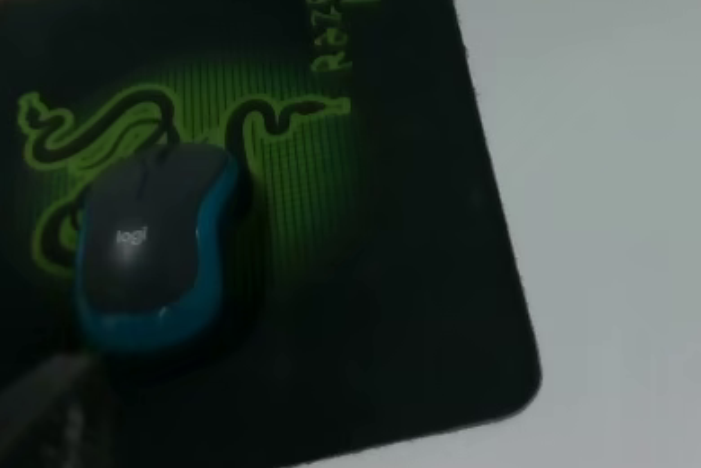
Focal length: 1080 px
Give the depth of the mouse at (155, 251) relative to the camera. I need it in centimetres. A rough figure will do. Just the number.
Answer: 39
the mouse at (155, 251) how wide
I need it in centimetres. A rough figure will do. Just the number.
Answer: 5
